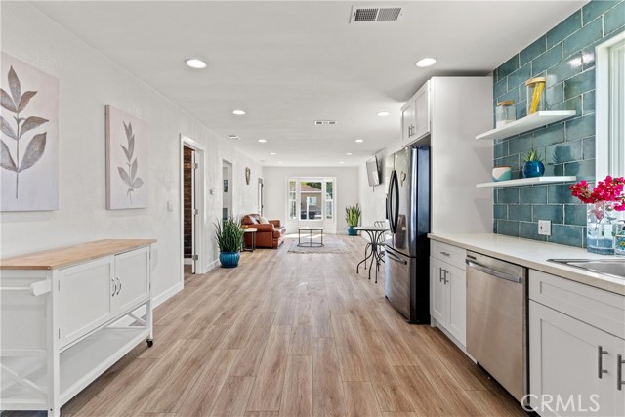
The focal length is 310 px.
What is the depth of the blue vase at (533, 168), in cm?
221.3
